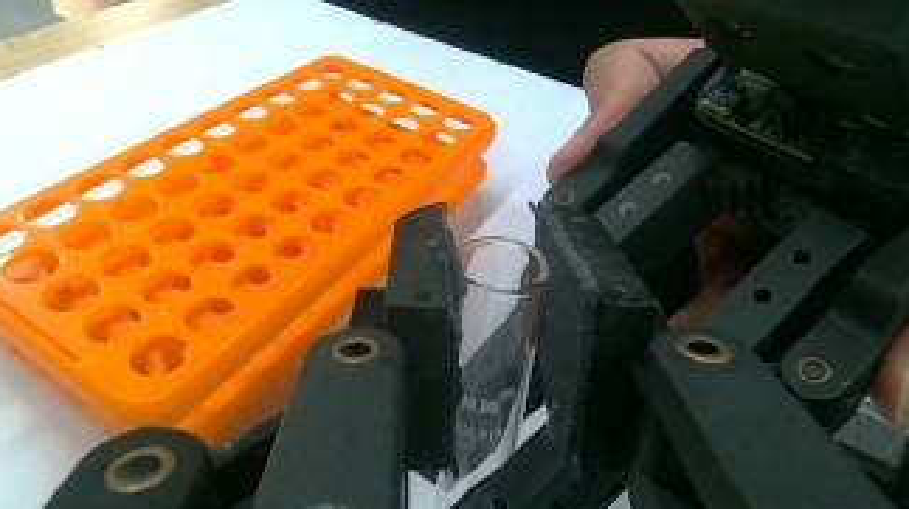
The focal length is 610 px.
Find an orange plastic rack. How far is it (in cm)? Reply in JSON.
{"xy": [159, 279], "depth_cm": 22.4}
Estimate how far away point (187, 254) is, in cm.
23.4
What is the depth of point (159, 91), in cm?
42.2
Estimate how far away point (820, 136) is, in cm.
11.7
